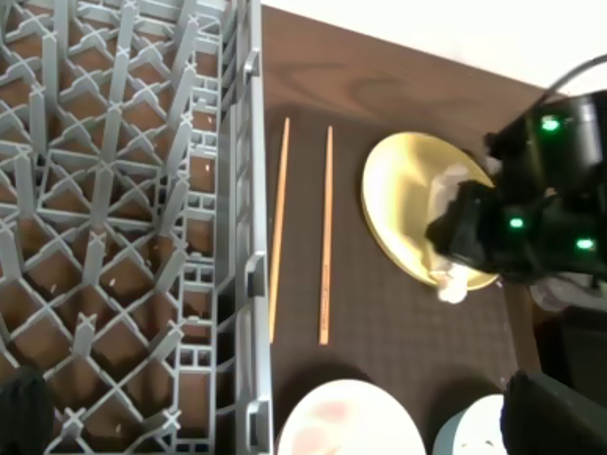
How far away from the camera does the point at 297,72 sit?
58.0cm

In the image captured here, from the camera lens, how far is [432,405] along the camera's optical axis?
1.531 ft

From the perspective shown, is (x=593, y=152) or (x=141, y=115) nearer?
(x=593, y=152)

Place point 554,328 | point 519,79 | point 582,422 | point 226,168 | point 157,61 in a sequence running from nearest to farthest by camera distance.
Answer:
point 582,422 → point 226,168 → point 157,61 → point 554,328 → point 519,79

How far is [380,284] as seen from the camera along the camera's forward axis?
499 mm

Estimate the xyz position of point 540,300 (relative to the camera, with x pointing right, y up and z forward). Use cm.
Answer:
(25.8, -8.0, 57.7)

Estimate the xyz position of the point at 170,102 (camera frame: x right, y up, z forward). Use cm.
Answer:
(-12.7, 11.9, 47.5)

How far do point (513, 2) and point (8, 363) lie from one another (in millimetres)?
659

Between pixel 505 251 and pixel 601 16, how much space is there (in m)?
0.437

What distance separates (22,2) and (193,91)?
180 mm

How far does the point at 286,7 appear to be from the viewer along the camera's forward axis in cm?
61.4

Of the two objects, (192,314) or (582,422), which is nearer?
(582,422)

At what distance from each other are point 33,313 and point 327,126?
0.345 metres

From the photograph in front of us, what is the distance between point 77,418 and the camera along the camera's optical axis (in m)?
0.330

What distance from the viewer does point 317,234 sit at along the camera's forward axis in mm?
492

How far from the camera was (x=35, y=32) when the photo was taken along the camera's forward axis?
447 mm

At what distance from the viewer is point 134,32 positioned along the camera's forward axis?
487 millimetres

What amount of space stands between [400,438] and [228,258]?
19.2 centimetres

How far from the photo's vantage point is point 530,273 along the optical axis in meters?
0.423

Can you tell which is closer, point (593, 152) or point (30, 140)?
point (593, 152)

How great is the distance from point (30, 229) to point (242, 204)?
16.3 centimetres

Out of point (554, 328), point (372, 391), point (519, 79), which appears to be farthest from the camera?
point (519, 79)

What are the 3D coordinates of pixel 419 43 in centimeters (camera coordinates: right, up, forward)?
(15.3, 24.5, 68.2)
